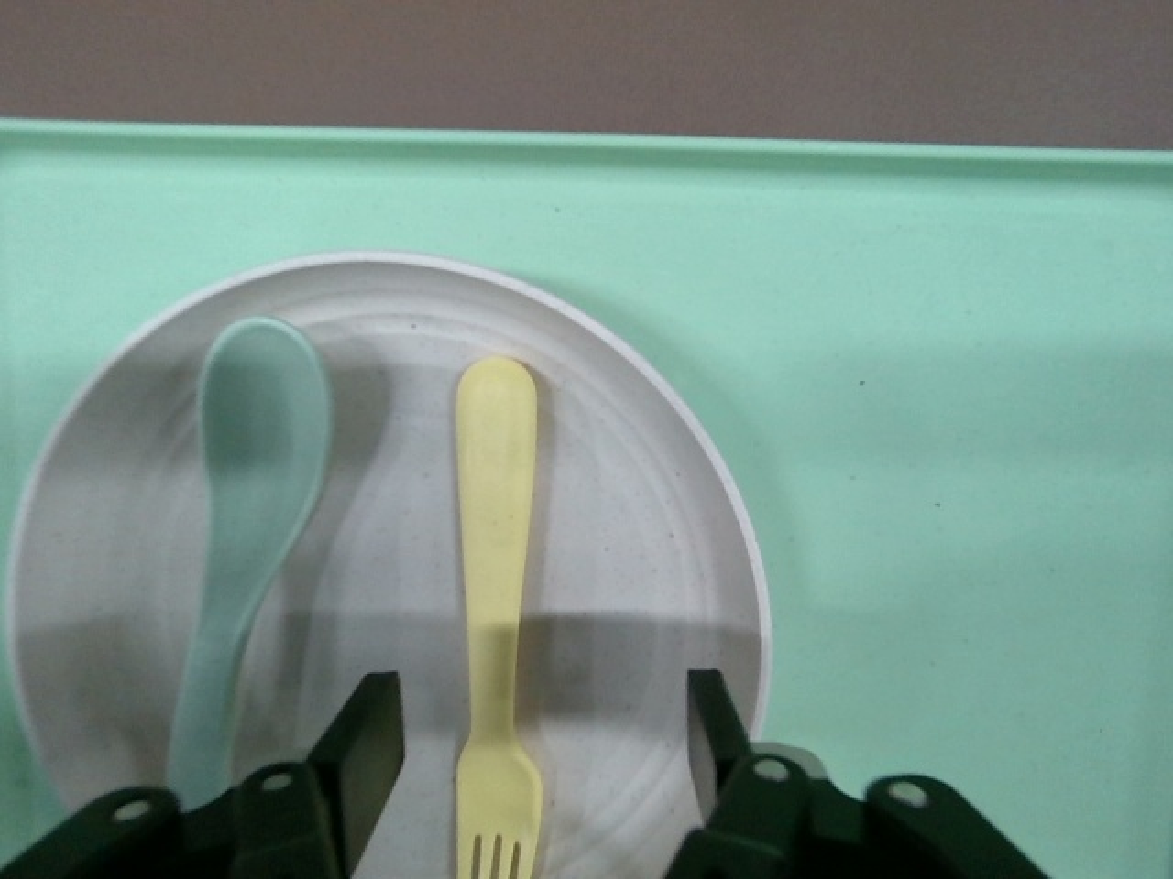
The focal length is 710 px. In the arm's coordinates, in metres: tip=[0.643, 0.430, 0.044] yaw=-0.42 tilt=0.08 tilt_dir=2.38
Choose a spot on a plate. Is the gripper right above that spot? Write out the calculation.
Plate: at (646, 581)
Where the gripper would land: (562, 641)
Error right in the image ≈ 0.023 m
Error up in the image ≈ 0.018 m
Image right, in the arm's axes = (cos(yaw), sin(yaw)) = (cos(-0.42), sin(-0.42)) = (0.913, -0.408)
Image up, in the arm's axes = (-sin(yaw), cos(yaw)) = (0.408, 0.913)
Move = error right × image right + error up × image up = 0.023 × (0.913, -0.408) + 0.018 × (0.408, 0.913) = (0.028, 0.007) m
Goal = tip + move = (0.643, 0.430) + (0.028, 0.007) = (0.671, 0.437) m
Distance to move = √(0.028² + 0.007²) = 0.029 m
Lined up (within 0.02 m)? 0.029 ≥ 0.02, so no
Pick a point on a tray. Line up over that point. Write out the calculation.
Tray: at (913, 339)
Where the gripper would land: (562, 641)
Error right in the image ≈ 0.095 m
Error up in the image ≈ 0.083 m
Image right, in the arm's axes = (cos(yaw), sin(yaw)) = (cos(-0.42), sin(-0.42)) = (0.913, -0.408)
Image up, in the arm's axes = (-sin(yaw), cos(yaw)) = (0.408, 0.913)
Move = error right × image right + error up × image up = 0.095 × (0.913, -0.408) + 0.083 × (0.408, 0.913) = (0.121, 0.037) m
Goal = tip + move = (0.643, 0.430) + (0.121, 0.037) = (0.764, 0.467) m
Distance to move = √(0.121² + 0.037²) = 0.127 m
Lined up to begin with (within 0.02 m)? 0.127 ≥ 0.02, so no
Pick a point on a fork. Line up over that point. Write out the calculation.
Fork: at (499, 782)
Where the gripper would land: (562, 641)
Error right in the image ≈ -0.019 m
Error up in the image ≈ -0.039 m
Image right, in the arm's axes = (cos(yaw), sin(yaw)) = (cos(-0.42), sin(-0.42)) = (0.913, -0.408)
Image up, in the arm's axes = (-sin(yaw), cos(yaw)) = (0.408, 0.913)
Move = error right × image right + error up × image up = -0.019 × (0.913, -0.408) + (-0.039) × (0.408, 0.913) = (-0.033, -0.028) m
Goal = tip + move = (0.643, 0.430) + (-0.033, -0.028) = (0.610, 0.402) m
Distance to move = √((-0.033)² + (-0.028)²) = 0.043 m
Lined up to begin with (within 0.02 m)? 0.043 ≥ 0.02, so no
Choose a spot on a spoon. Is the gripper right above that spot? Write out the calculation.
Spoon: at (266, 411)
Where the gripper would land: (562, 641)
Error right in the image ≈ -0.075 m
Error up in the image ≈ 0.067 m
Image right, in the arm's axes = (cos(yaw), sin(yaw)) = (cos(-0.42), sin(-0.42)) = (0.913, -0.408)
Image up, in the arm's axes = (-sin(yaw), cos(yaw)) = (0.408, 0.913)
Move = error right × image right + error up × image up = -0.075 × (0.913, -0.408) + 0.067 × (0.408, 0.913) = (-0.041, 0.092) m
Goal = tip + move = (0.643, 0.430) + (-0.041, 0.092) = (0.602, 0.522) m
Distance to move = √((-0.041)² + 0.092²) = 0.101 m
Lined up (within 0.02 m)? 0.101 ≥ 0.02, so no
